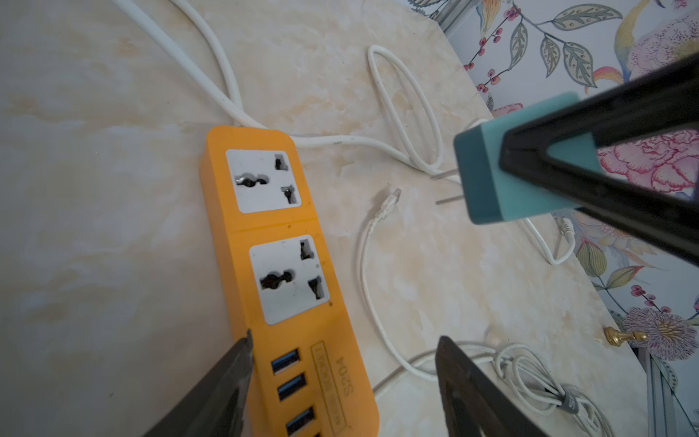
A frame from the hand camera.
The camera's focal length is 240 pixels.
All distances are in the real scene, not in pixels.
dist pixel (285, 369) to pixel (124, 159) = 0.127 metres
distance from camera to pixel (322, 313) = 0.114 metres
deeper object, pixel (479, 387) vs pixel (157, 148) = pixel (157, 148)
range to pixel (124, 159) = 0.126 metres
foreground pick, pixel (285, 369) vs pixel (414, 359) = pixel (285, 369)
